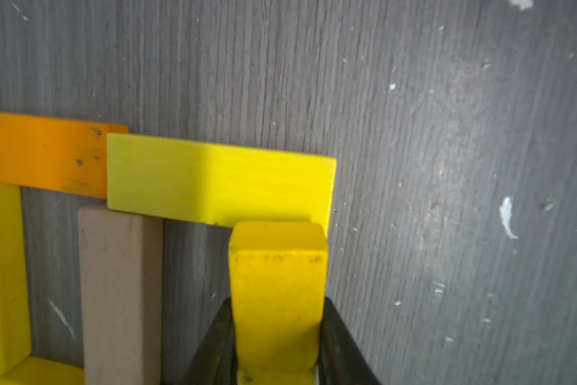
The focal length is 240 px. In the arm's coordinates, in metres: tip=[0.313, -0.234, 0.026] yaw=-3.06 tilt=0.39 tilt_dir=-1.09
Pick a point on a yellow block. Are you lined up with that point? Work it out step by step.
Yellow block: pixel (277, 294)
Going straight down, the gripper lands at: (273, 312)
Offset right in the picture ≈ 0.004 m
Offset up in the picture ≈ 0.018 m
Picture right, in the arm's axes = (cos(yaw), sin(yaw)) = (cos(-3.06), sin(-3.06)) = (-0.997, -0.082)
Picture up, in the arm's axes = (-sin(yaw), cos(yaw)) = (0.082, -0.997)
Move = offset right · picture right + offset up · picture up = 0.004 · (-0.997, -0.082) + 0.018 · (0.082, -0.997) = (-0.003, -0.018) m
Target = tip + move = (0.313, -0.234) + (-0.003, -0.018) = (0.310, -0.252) m
Length of the move = √((-0.003)² + (-0.018)²) = 0.018 m
Lined up (within 0.02 m)? 0.018 < 0.02, so yes
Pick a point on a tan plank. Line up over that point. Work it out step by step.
Tan plank: pixel (119, 297)
Going straight down, the gripper lands at: (273, 312)
Offset right in the picture ≈ -0.065 m
Offset up in the picture ≈ 0.002 m
Picture right, in the arm's axes = (cos(yaw), sin(yaw)) = (cos(-3.06), sin(-3.06)) = (-0.997, -0.082)
Picture up, in the arm's axes = (-sin(yaw), cos(yaw)) = (0.082, -0.997)
Move = offset right · picture right + offset up · picture up = -0.065 · (-0.997, -0.082) + 0.002 · (0.082, -0.997) = (0.065, 0.003) m
Target = tip + move = (0.313, -0.234) + (0.065, 0.003) = (0.378, -0.231) m
Length of the move = √(0.065² + 0.003²) = 0.065 m
Lined up before the move (within 0.02 m)? 0.065 ≥ 0.02, so no
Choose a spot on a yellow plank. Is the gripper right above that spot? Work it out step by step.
Yellow plank: pixel (221, 183)
Going straight down, the gripper lands at: (273, 312)
Offset right in the picture ≈ -0.018 m
Offset up in the picture ≈ 0.049 m
Picture right, in the arm's axes = (cos(yaw), sin(yaw)) = (cos(-3.06), sin(-3.06)) = (-0.997, -0.082)
Picture up, in the arm's axes = (-sin(yaw), cos(yaw)) = (0.082, -0.997)
Move = offset right · picture right + offset up · picture up = -0.018 · (-0.997, -0.082) + 0.049 · (0.082, -0.997) = (0.022, -0.047) m
Target = tip + move = (0.313, -0.234) + (0.022, -0.047) = (0.335, -0.281) m
Length of the move = √(0.022² + (-0.047)²) = 0.052 m
Lined up (within 0.02 m)? 0.052 ≥ 0.02, so no
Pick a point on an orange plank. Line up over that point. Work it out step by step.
Orange plank: pixel (14, 150)
Going straight down, the gripper lands at: (273, 312)
Offset right in the picture ≈ -0.109 m
Offset up in the picture ≈ 0.060 m
Picture right, in the arm's axes = (cos(yaw), sin(yaw)) = (cos(-3.06), sin(-3.06)) = (-0.997, -0.082)
Picture up, in the arm's axes = (-sin(yaw), cos(yaw)) = (0.082, -0.997)
Move = offset right · picture right + offset up · picture up = -0.109 · (-0.997, -0.082) + 0.060 · (0.082, -0.997) = (0.114, -0.051) m
Target = tip + move = (0.313, -0.234) + (0.114, -0.051) = (0.427, -0.285) m
Length of the move = √(0.114² + (-0.051)²) = 0.125 m
Lined up before the move (within 0.02 m)? 0.125 ≥ 0.02, so no
